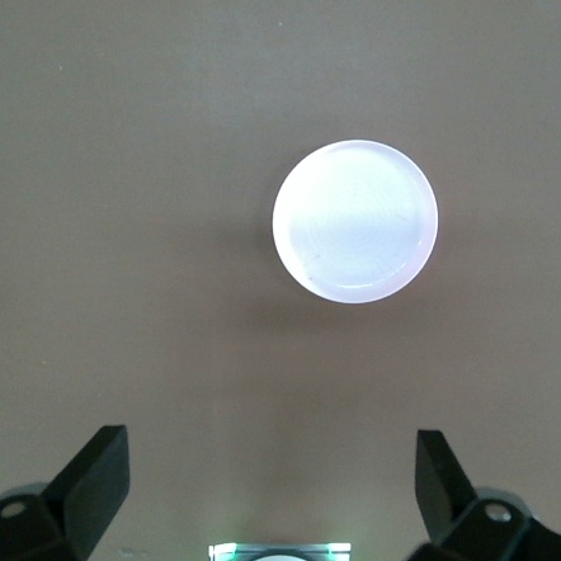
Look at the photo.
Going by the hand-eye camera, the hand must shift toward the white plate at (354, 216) up.
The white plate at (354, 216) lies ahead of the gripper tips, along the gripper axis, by 40.8 cm.
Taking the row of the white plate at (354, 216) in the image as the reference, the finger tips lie below it.
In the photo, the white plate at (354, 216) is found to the right of the gripper.
